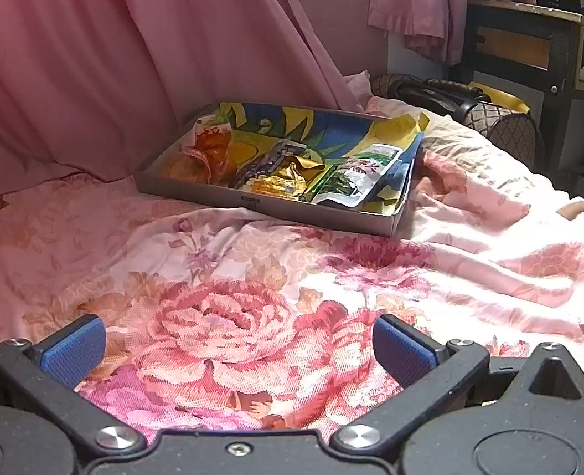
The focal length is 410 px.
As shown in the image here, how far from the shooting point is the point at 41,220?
0.448m

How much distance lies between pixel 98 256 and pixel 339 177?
29.1cm

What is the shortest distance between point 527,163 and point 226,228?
1.952 ft

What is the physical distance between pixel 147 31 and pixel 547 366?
654 millimetres

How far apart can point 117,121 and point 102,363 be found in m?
0.490

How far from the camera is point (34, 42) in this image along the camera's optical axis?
0.498 metres

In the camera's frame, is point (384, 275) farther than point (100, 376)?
Yes

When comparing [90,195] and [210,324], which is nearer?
[210,324]

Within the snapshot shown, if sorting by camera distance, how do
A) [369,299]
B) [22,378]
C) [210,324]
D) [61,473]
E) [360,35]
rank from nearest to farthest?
[61,473]
[22,378]
[210,324]
[369,299]
[360,35]

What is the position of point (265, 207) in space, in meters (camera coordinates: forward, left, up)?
(0.484, 0.030, 0.036)

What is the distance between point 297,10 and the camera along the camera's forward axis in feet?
1.980

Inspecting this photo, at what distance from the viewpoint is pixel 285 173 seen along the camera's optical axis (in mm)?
511

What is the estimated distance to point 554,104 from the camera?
716 millimetres

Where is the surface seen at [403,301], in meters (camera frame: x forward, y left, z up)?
(0.382, -0.107, -0.061)

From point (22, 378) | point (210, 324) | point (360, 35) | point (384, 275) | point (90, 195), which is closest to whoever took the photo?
point (22, 378)

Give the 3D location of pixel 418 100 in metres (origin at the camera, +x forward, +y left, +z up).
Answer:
(0.764, -0.258, 0.267)

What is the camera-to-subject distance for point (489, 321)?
358 mm

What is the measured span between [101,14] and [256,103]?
12.44 inches

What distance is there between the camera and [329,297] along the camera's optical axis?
1.243 ft

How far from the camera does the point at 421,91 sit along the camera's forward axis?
756 mm

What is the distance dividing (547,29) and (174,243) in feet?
2.777

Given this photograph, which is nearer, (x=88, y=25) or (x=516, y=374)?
(x=516, y=374)

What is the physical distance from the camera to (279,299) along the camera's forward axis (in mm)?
383
